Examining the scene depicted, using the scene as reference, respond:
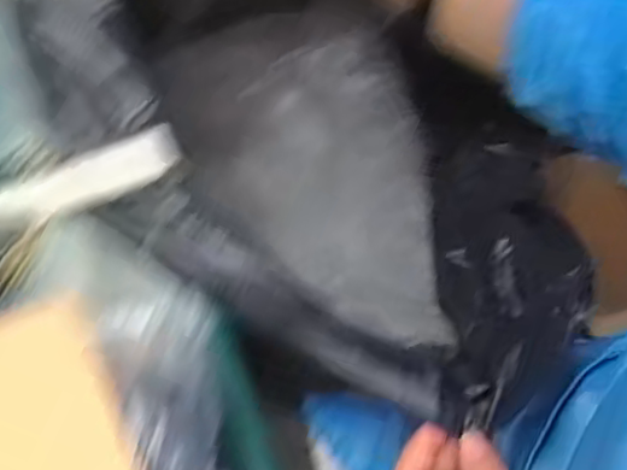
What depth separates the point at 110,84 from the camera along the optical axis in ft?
1.492

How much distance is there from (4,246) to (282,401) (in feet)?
0.762

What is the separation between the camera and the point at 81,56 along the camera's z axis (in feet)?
1.496

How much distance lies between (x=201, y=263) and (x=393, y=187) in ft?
1.408

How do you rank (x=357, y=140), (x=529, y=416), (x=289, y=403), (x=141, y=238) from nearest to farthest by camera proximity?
(x=141, y=238) → (x=529, y=416) → (x=289, y=403) → (x=357, y=140)

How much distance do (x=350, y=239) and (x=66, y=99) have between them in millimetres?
461

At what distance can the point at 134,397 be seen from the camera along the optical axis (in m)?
0.304

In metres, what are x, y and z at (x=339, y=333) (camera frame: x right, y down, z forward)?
(0.012, 0.047, 0.405)

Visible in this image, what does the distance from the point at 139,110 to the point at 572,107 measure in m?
0.242

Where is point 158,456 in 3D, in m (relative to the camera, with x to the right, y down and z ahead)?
(-0.055, 0.078, 0.300)

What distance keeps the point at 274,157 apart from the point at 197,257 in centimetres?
47.0

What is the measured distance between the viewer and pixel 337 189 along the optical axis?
865 millimetres

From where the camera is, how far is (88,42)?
0.458 metres

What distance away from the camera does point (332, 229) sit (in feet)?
2.926

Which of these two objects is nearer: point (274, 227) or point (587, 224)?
point (587, 224)

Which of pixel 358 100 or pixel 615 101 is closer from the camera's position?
pixel 615 101

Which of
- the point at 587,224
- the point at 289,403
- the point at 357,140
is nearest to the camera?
the point at 289,403

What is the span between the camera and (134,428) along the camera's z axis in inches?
11.72

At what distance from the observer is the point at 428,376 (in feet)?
1.349

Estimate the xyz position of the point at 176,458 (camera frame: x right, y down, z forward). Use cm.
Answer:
(-4.9, 8.0, 30.6)

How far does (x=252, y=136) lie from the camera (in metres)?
0.859

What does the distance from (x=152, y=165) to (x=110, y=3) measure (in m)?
0.101

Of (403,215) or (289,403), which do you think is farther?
(403,215)
